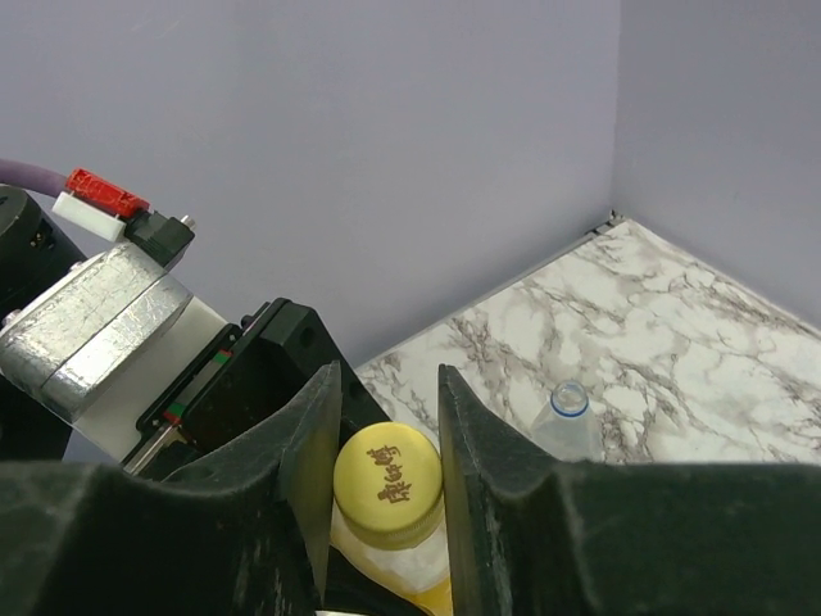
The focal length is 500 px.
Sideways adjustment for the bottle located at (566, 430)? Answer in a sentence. I need to move sideways to line up with the bottle located at (566, 430), and the move is 14.1cm right.
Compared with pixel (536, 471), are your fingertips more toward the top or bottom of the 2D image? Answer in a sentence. The fingertips are closer to the top edge than pixel (536, 471).
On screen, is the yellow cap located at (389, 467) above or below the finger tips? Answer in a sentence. The yellow cap located at (389, 467) appears below the finger tips in the image.
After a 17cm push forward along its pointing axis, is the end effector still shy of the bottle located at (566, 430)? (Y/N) N
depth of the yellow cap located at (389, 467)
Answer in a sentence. From where the picture was taken, the yellow cap located at (389, 467) is about 12.1cm away.
